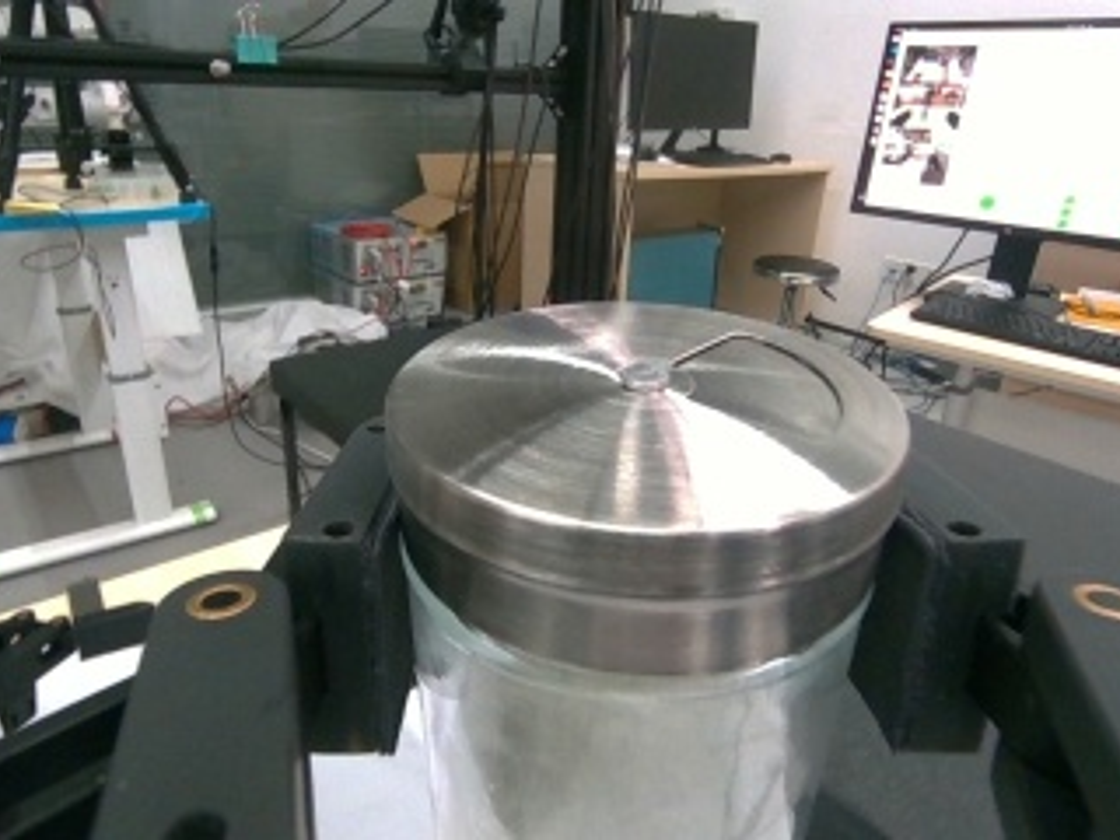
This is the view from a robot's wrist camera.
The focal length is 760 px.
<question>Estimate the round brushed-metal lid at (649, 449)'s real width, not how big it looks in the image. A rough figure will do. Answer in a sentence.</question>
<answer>The real-world width of the round brushed-metal lid at (649, 449) is close to 2 inches.</answer>
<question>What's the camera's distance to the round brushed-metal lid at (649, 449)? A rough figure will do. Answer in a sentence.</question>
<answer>The distance from the camera to the round brushed-metal lid at (649, 449) is 3 inches.</answer>
